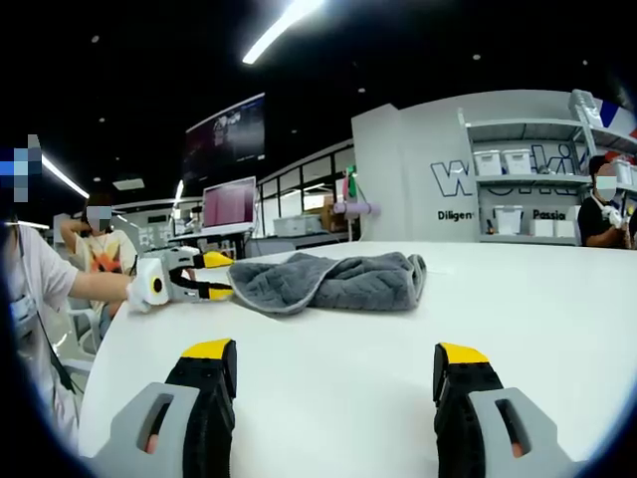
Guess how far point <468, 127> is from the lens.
Somewhere near 1512 millimeters.

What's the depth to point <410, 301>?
I'd estimate 233 millimeters.

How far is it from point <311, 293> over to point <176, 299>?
My estimate is 254 millimeters.

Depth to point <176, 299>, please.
Maybe 296 millimeters.

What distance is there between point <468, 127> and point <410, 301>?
They're about 2219 millimeters apart.

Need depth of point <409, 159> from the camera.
The depth is 2599 millimeters.

